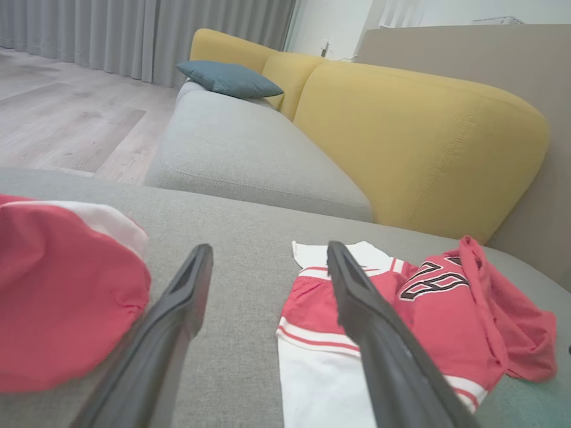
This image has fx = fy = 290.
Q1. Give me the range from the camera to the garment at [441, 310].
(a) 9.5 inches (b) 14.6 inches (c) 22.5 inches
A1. (a) 9.5 inches

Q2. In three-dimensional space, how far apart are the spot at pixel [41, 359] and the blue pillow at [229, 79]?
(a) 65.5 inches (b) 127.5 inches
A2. (a) 65.5 inches

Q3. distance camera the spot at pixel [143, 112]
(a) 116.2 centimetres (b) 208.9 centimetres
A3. (b) 208.9 centimetres

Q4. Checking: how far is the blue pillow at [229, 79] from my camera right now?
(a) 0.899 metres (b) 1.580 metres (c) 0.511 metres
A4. (b) 1.580 metres

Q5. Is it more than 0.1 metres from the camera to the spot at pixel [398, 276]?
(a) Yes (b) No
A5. (a) Yes

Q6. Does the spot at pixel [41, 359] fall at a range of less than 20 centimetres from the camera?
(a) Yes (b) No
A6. (a) Yes

